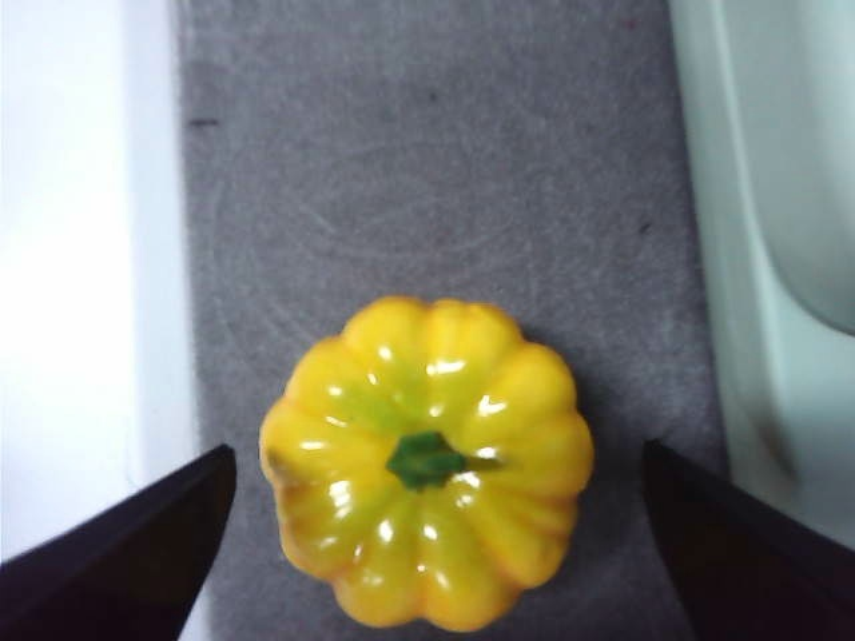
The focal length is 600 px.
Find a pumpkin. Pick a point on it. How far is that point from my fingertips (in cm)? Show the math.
Where the fingertips would meet: at (442, 463), depth ~ 12.3 cm
Pumpkin: at (428, 461), depth ~ 12.8 cm
Forward = object depth - fingertip depth = 12.8 - 12.3 = 0.5 cm
Right of the fingertips ~ -0.3 cm
Down from the fingertips ~ 0.1 cm
Total distance = sqrt(forward**2 + right**2 + down**2) = sqrt(0.5**2 + (-0.3)**2 + 0.1**2) = 0.6 cm
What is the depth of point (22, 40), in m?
0.197
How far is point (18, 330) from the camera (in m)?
0.189
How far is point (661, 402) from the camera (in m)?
0.184
